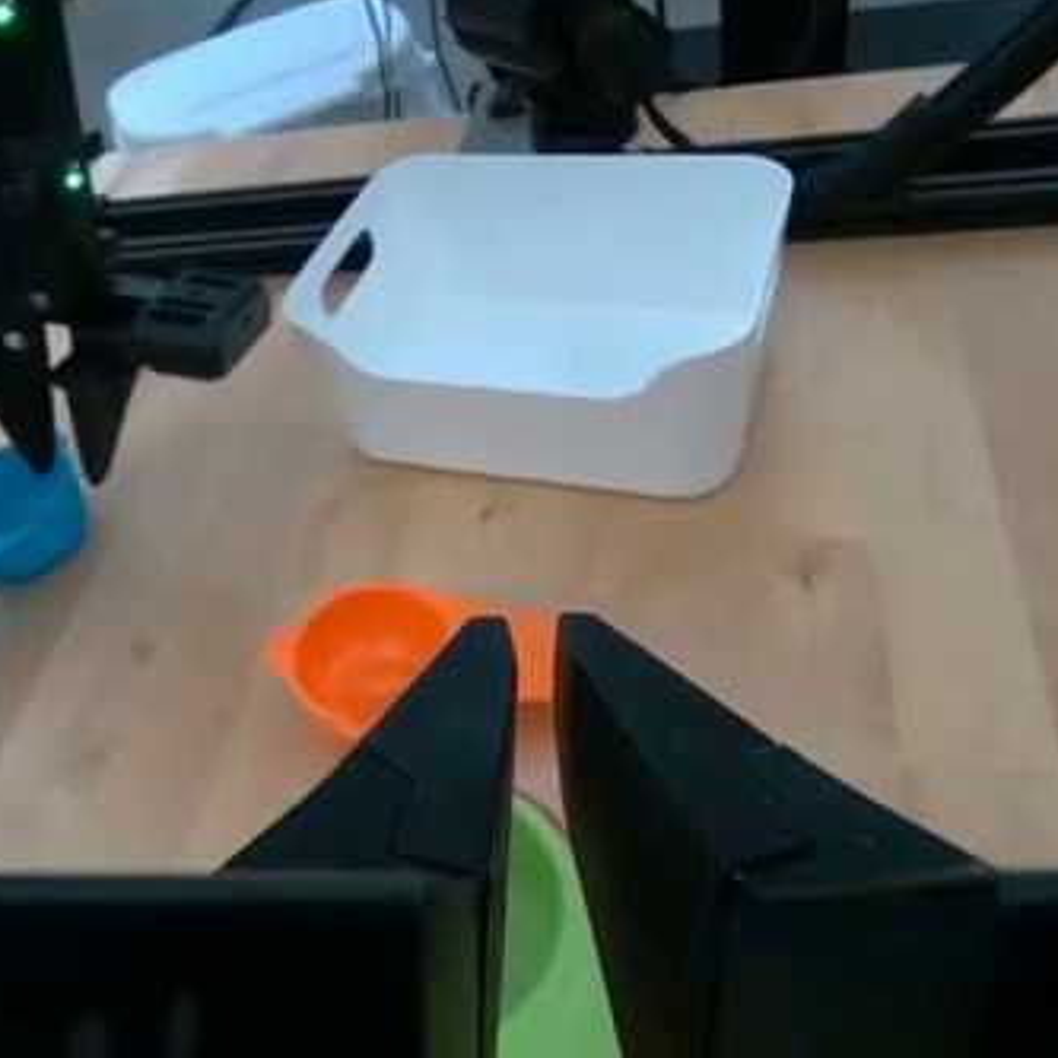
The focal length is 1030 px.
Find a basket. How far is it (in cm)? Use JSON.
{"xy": [551, 316], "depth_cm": 51.6}
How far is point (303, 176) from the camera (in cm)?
67.2
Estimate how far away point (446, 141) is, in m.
0.676
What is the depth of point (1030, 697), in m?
0.332
